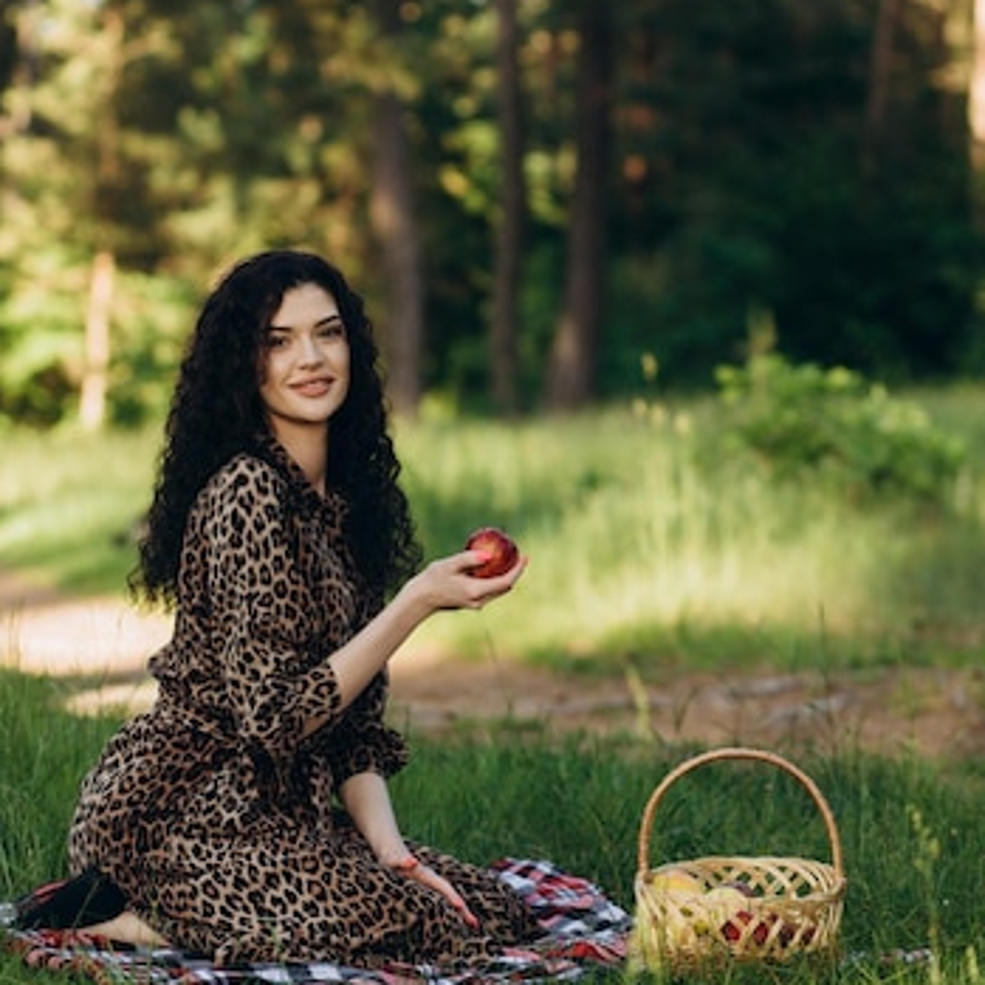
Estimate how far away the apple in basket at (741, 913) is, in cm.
459.4
